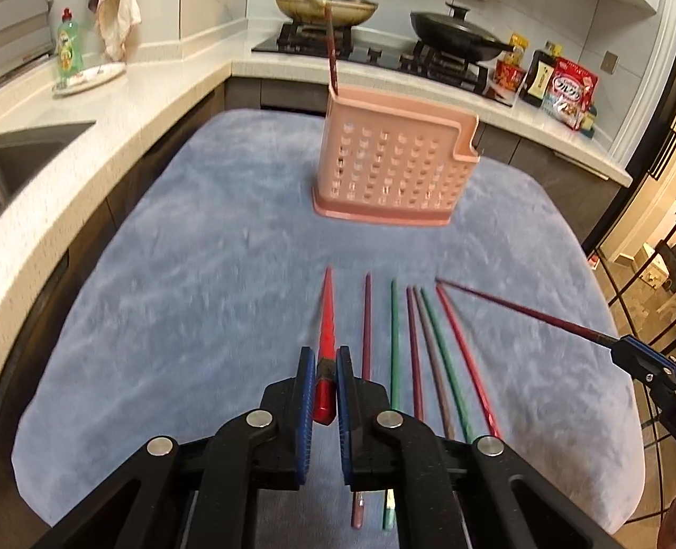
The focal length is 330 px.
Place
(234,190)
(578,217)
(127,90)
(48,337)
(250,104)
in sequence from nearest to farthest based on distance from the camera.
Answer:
(48,337), (234,190), (127,90), (250,104), (578,217)

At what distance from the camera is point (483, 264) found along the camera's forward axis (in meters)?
0.386

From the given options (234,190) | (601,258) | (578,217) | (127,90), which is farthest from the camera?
(601,258)

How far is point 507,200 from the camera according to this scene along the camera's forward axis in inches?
20.07

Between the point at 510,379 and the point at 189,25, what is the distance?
0.987 m

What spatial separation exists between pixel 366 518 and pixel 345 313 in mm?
184

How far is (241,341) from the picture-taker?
0.266 meters

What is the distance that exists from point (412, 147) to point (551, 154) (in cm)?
75.3

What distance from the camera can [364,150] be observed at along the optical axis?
323 millimetres

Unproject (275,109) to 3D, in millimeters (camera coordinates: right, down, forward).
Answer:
(-157, -424, 750)

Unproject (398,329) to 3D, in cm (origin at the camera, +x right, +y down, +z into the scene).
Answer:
(5.7, 5.2, 30.2)

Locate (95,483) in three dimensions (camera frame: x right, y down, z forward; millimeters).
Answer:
(-182, 161, 156)

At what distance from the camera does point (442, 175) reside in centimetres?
35.5

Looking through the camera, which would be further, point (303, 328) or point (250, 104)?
point (250, 104)

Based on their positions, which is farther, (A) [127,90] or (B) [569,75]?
(B) [569,75]

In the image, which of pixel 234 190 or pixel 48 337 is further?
pixel 234 190

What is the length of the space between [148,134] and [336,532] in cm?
52.6

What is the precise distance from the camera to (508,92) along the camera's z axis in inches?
37.31

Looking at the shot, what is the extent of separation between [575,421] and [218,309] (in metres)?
0.396

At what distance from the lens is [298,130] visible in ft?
1.719

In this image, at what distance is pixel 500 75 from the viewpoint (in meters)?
0.961

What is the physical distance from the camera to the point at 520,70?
0.911 metres

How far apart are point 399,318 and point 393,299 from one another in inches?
0.88
